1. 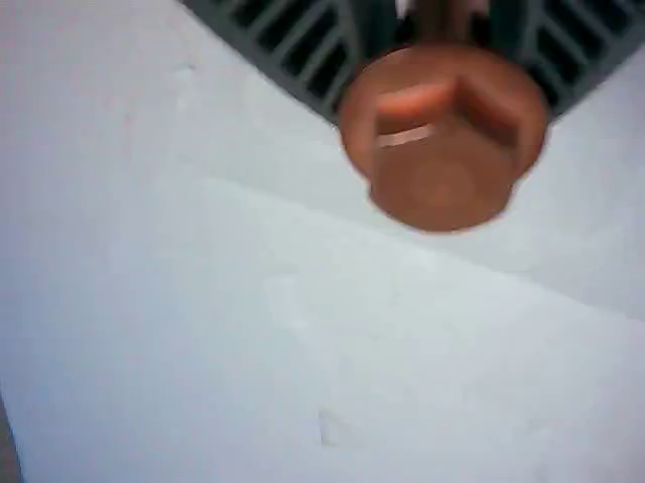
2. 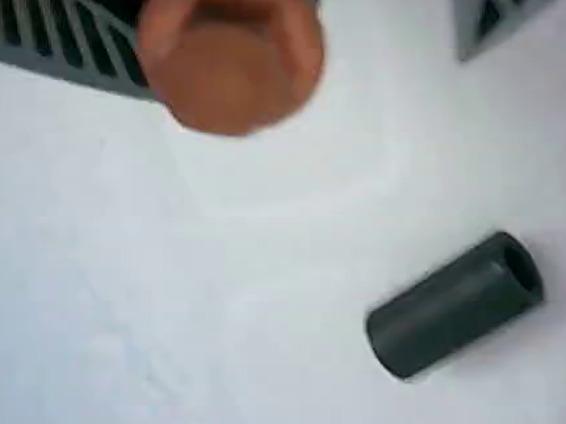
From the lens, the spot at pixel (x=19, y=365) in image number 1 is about 221 millimetres away.
